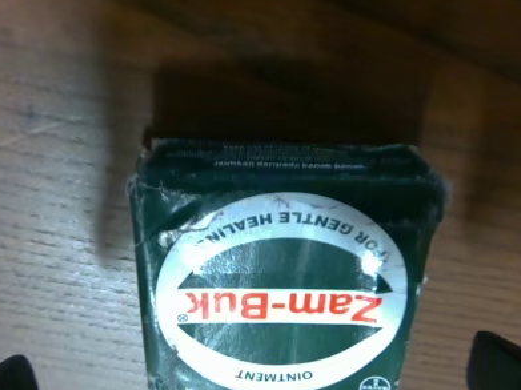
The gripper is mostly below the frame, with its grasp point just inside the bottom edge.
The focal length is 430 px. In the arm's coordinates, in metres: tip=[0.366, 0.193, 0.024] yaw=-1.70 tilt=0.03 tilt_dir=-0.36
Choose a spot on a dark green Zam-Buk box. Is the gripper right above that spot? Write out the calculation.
Dark green Zam-Buk box: pixel (284, 228)
Where the gripper would land: (239, 360)
Gap right in the picture: about 0.010 m
Gap up in the picture: about 0.035 m
Picture right, in the arm's axes = (cos(yaw), sin(yaw)) = (cos(-1.70), sin(-1.70)) = (-0.129, -0.992)
Picture up, in the arm's axes = (-sin(yaw), cos(yaw)) = (0.992, -0.129)
Move = gap right * picture right + gap up * picture up = 0.010 * (-0.129, -0.992) + 0.035 * (0.992, -0.129) = (0.033, -0.014) m
New position = tip + move = (0.366, 0.193) + (0.033, -0.014) = (0.399, 0.179) m
Length of the move = sqrt(0.033^2 + (-0.014)^2) = 0.036 m
Lined up (within 0.02 m)? 0.036 >= 0.02, so no
